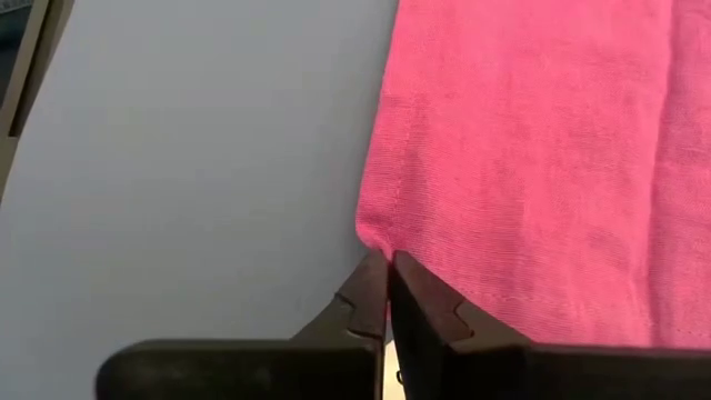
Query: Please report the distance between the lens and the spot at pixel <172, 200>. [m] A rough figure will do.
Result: 0.13 m
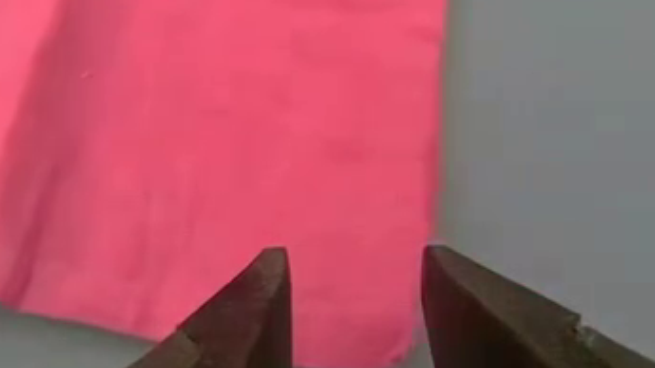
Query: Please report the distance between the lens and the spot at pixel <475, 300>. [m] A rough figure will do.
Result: 0.08 m
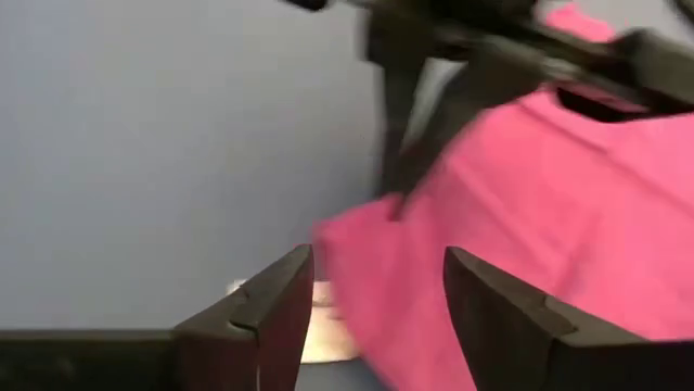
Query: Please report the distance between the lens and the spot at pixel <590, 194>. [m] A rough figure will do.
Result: 0.23 m
